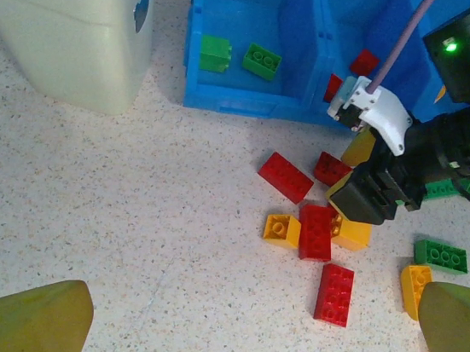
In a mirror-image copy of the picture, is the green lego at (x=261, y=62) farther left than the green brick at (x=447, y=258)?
No

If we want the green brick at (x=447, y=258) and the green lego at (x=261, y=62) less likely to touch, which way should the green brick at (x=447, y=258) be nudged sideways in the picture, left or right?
Right

